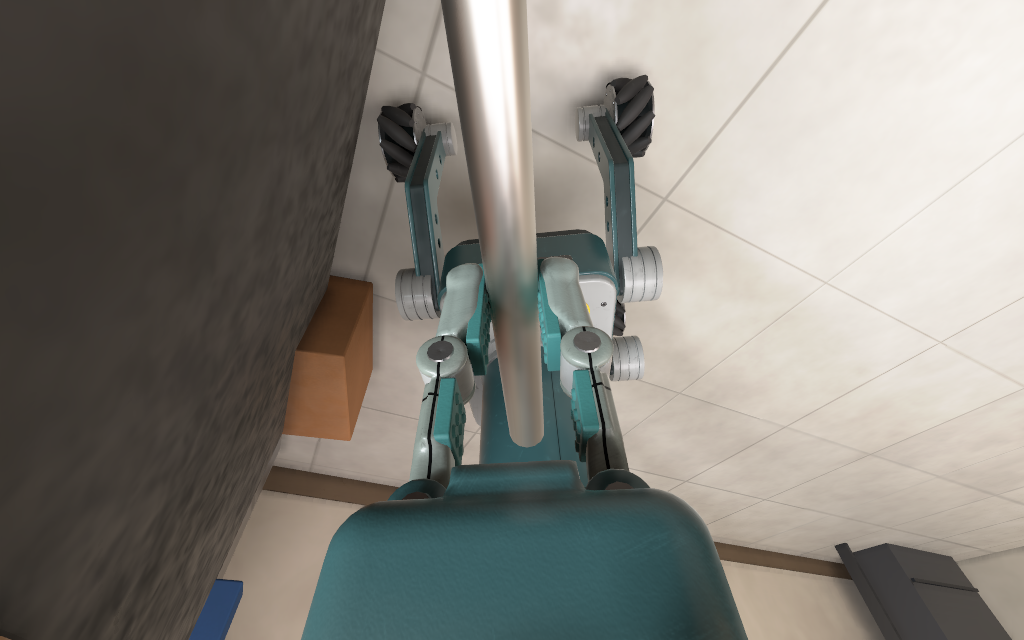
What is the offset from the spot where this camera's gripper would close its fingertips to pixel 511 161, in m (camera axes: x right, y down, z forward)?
(-0.001, -0.030, -0.034)

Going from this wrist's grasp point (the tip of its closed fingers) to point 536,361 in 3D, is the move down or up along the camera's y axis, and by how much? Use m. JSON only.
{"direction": "down", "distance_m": 0.020}

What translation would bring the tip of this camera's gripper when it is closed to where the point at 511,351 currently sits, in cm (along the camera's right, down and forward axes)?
(-0.1, 1.6, 1.0)

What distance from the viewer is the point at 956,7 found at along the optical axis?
689mm

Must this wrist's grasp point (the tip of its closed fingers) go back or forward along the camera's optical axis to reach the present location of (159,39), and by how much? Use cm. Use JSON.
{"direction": "forward", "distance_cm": 7.9}

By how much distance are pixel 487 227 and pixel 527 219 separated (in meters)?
0.010

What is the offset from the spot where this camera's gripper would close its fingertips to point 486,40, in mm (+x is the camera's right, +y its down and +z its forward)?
(-5, -45, -50)

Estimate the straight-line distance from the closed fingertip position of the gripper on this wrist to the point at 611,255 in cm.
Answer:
53.6

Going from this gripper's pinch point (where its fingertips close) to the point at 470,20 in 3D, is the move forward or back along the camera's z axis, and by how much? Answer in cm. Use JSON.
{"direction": "back", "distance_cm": 5.1}

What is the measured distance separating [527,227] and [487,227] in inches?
0.40

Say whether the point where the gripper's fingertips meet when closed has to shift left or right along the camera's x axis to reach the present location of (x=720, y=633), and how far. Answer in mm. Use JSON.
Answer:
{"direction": "right", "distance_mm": 24}

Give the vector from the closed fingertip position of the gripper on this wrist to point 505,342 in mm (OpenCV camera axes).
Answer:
(-3, 13, 7)

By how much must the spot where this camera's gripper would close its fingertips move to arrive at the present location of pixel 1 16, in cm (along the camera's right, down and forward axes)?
(-17.1, -9.6, 1.0)

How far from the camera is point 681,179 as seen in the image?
90.3cm

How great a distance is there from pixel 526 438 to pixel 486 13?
0.476 ft

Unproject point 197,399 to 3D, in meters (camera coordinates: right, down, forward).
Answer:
(-0.330, 0.084, 0.409)

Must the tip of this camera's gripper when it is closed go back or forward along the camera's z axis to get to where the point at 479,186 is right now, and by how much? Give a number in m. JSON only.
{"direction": "back", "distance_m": 0.028}

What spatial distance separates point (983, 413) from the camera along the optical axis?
1.630m

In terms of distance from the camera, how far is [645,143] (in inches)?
28.14

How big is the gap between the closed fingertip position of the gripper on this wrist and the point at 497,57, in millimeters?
64
